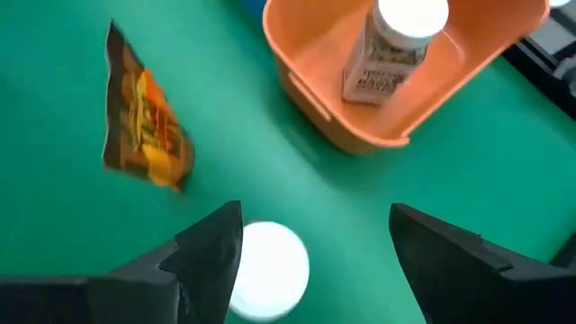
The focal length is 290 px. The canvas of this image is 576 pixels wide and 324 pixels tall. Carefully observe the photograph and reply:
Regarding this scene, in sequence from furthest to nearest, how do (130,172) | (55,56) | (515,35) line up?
1. (55,56)
2. (515,35)
3. (130,172)

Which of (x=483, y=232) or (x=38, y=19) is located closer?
(x=483, y=232)

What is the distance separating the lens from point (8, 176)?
248 millimetres

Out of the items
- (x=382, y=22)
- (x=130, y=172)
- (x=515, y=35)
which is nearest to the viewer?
(x=130, y=172)

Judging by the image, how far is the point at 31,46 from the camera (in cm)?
27.6

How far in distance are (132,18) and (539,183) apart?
1.398 feet

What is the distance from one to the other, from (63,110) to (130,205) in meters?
0.112

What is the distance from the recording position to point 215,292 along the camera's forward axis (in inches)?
2.95

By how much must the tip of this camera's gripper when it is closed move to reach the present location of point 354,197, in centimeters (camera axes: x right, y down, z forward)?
(4.4, 1.1, 15.0)

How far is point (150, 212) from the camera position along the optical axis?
0.811ft

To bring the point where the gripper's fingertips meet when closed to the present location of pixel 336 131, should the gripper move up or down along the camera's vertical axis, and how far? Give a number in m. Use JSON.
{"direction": "up", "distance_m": 0.043}

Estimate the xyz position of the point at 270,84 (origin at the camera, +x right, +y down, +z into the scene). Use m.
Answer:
(-0.022, -0.077, 0.280)

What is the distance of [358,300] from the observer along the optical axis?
0.786ft

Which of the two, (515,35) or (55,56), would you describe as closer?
(515,35)

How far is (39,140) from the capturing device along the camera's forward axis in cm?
25.6

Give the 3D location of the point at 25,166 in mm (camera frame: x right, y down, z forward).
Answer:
(-232, 3, 250)

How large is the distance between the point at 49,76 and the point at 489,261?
357 mm

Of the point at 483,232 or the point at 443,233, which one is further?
the point at 483,232

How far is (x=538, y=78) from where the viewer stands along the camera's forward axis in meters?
0.290

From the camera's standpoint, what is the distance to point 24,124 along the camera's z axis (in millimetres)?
259

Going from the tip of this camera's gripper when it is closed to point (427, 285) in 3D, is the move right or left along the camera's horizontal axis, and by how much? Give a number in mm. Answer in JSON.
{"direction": "right", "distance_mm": 28}

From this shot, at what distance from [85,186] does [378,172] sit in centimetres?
25.8

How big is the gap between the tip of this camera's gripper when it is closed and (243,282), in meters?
0.052

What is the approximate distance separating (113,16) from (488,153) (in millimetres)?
391

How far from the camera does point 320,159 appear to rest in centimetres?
26.6

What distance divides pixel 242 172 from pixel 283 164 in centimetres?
3.7

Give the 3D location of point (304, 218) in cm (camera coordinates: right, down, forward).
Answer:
(1.0, 4.7, 25.3)
